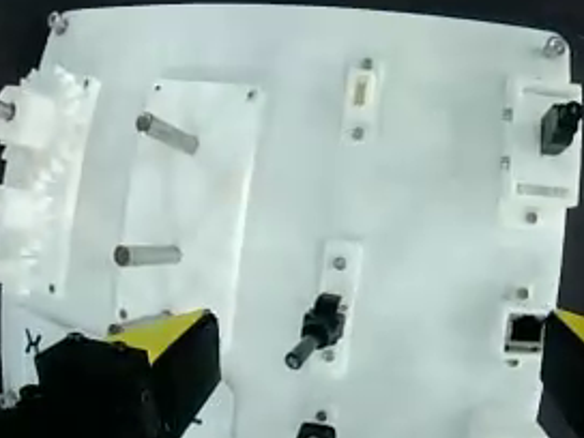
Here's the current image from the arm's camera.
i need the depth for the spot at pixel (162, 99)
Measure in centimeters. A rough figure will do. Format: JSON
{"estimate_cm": 21}

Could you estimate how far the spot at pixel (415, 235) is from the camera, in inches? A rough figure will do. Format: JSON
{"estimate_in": 7}

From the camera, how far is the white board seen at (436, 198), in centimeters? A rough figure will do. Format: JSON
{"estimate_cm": 18}

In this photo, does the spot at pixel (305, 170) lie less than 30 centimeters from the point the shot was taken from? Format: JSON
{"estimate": true}

